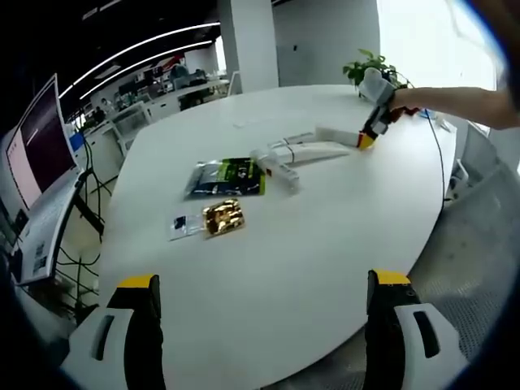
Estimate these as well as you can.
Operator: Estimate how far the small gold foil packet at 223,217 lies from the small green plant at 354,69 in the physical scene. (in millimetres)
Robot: 1099 mm
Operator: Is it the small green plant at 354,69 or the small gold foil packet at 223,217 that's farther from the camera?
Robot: The small green plant
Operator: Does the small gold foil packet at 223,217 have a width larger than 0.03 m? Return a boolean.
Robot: True
